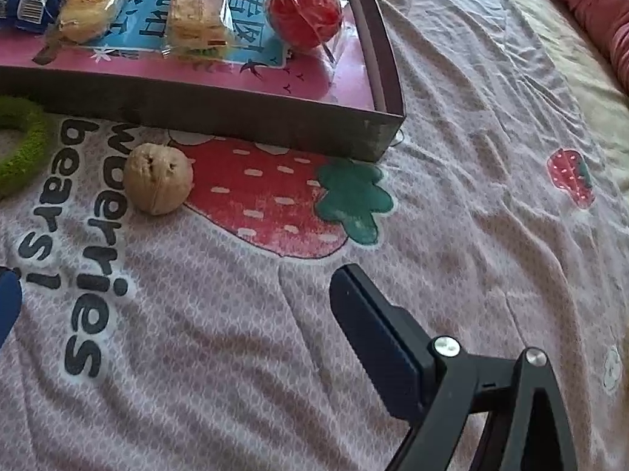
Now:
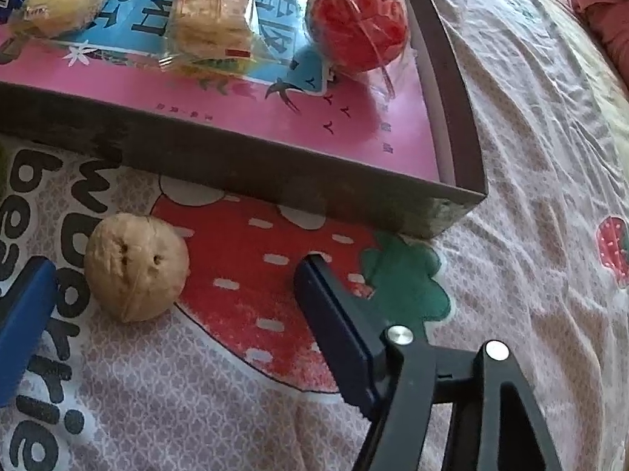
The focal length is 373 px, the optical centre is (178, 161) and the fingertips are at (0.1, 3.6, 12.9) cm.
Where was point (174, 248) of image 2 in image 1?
[182, 160]
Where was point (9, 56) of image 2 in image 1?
[48, 59]
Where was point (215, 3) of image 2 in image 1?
[198, 10]
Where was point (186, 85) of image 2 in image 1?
[183, 68]
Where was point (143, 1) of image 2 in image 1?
[145, 13]
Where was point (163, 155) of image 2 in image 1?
[172, 113]
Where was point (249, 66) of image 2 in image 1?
[227, 52]
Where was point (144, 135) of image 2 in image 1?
[156, 98]
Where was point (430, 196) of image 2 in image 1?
[363, 121]
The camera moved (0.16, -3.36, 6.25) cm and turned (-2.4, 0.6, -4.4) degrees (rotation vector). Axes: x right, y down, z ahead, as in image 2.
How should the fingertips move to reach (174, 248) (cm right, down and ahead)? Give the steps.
In image 1: (182, 160)
Lens distortion: small
With the camera's turn undone = (182, 160) rotated by (2.4, -0.6, 4.4) degrees = (179, 145)
Shift in y = 145 − 248 = -103 px
Pixels from centre = 145 − 161 = -16 px
Depth = (focal length × move down − pixels from centre × move ahead) ÷ shift = (373 × (-3.36) − (-16) × 6.25) ÷ (-103) = (-1253.28 − (-100)) ÷ (-103) = -1153.28 ÷ (-103) = 11.2 cm
Right of the camera = (x − centre x) × depth ÷ focal length = (174 − 178) × 11.2 ÷ 373 = -0.1 cm
Down from the camera = (y − centre y) × depth ÷ focal length = (248 − 161) × 11.2 ÷ 373 = 2.6 cm
From the fingertips = (right, down, depth) − fingertips = (-0.1, 2.6, 11.2) − (0.1, 3.6, 12.9) = (-0.2, -1.0, -1.7) cm
Between the fingers? maybe
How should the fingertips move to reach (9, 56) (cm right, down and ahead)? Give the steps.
In image 1: (48, 59)
Lens distortion: too large to triangulate
Depth ≈ 17.9 cm
Right of the camera ≈ -9.0 cm
Down from the camera ≈ -5.6 cm
From the fingertips = (right, down, depth) − fingertips = (-9.0, -5.6, 17.9) − (0.1, 3.6, 12.9) = (-9.1, -9.2, 5.0) cm
Between the fingers? no
